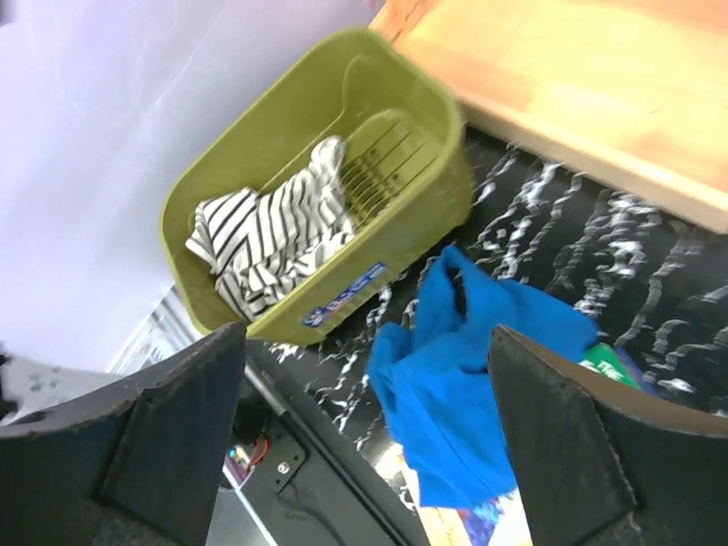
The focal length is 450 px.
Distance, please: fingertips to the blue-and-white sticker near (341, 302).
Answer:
Roughly 40.0 cm
